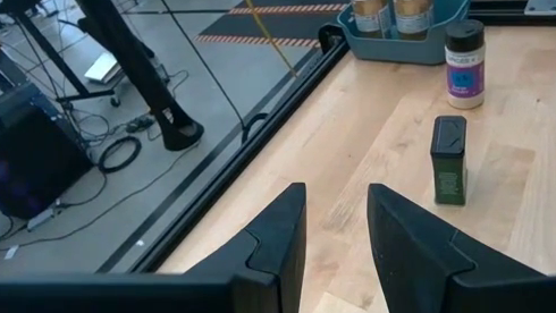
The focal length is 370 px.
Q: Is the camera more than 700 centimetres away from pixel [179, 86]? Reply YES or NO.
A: NO.
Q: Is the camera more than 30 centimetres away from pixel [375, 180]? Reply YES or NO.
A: YES.
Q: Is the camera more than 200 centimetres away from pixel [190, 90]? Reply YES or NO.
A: YES.
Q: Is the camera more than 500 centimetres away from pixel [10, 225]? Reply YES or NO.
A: NO.
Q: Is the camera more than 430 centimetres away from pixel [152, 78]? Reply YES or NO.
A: NO.
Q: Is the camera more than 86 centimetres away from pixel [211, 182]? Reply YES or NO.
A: NO.
